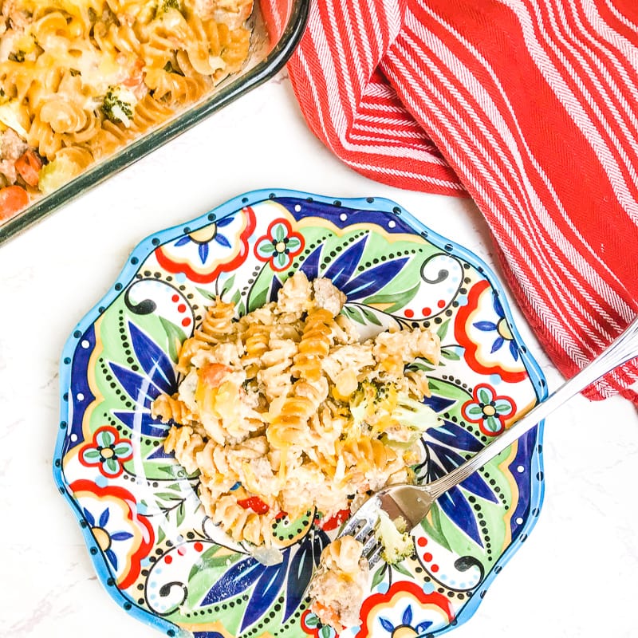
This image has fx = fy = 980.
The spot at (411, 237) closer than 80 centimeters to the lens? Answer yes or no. Yes
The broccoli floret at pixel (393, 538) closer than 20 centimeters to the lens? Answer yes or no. No
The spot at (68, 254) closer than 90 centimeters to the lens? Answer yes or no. Yes
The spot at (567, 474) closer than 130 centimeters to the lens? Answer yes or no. Yes
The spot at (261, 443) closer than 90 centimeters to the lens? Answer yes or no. Yes
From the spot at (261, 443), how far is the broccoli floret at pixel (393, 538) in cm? 7.9
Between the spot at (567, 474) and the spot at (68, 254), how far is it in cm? 27.9
